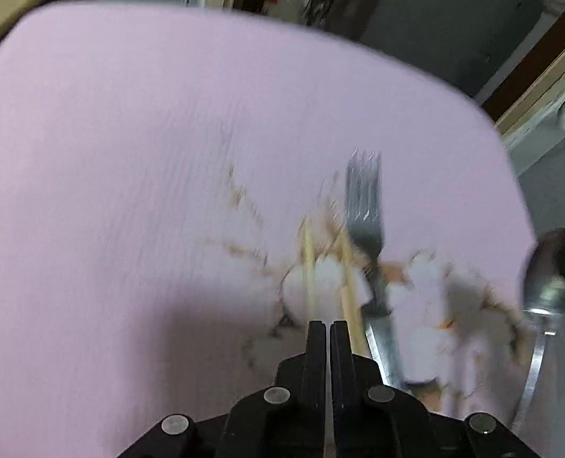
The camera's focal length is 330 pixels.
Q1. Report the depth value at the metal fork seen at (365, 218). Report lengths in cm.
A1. 19.9 centimeters

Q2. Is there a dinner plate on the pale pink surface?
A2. No, there's no plate.

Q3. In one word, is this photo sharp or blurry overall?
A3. Blurry

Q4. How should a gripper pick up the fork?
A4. Close the fingers gently across the sides of its handle, keeping clear of the thin sticks beside it, and lift straight up.

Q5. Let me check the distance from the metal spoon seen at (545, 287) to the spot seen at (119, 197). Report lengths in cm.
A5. 21.5 centimeters

